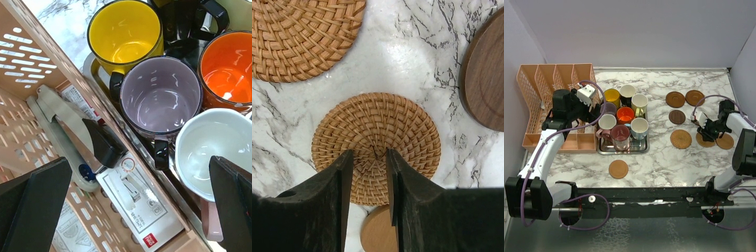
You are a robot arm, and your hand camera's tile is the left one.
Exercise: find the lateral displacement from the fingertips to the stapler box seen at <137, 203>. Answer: It comes to 0.8 cm to the left.
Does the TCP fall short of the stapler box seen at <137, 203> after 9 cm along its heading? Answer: No
